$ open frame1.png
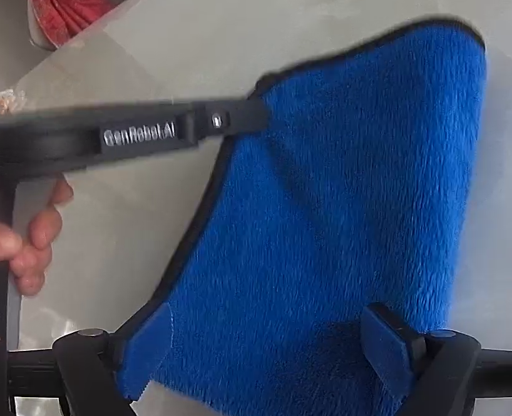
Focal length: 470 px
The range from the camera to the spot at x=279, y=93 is 246 mm.
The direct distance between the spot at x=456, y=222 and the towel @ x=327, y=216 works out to 55 mm.
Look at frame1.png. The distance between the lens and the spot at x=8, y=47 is 2537 mm.
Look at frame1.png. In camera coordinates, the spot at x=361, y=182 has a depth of 183 mm.
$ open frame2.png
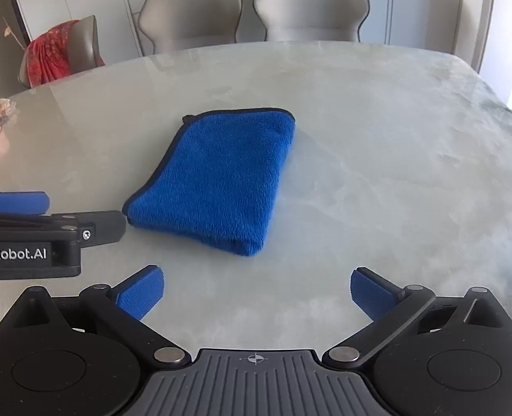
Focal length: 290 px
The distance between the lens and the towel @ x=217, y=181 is 280 mm.
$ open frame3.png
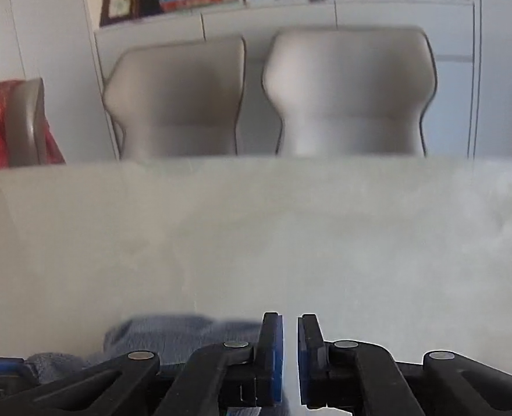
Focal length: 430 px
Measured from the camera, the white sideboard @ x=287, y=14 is 1215 mm away.
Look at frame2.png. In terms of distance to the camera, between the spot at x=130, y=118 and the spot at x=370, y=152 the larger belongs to the spot at x=130, y=118.
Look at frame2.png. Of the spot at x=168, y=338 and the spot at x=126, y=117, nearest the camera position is the spot at x=168, y=338.
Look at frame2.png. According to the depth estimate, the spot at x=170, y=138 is 379 mm from the camera.
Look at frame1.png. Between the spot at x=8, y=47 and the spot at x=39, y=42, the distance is 1762 mm.
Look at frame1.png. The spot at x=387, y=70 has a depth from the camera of 193 mm.
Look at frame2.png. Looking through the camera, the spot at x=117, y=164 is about 357 mm away.
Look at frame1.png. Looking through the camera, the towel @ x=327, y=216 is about 189 mm away.
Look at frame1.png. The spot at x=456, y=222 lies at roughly 154 mm from the camera.
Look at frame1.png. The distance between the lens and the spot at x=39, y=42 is 1156 mm.
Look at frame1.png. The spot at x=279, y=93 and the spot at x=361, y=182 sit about 86 mm from each other.
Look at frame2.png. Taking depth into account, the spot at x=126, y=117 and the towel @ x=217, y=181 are 268 mm apart.
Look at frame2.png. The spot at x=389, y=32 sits 1112 mm from the camera.
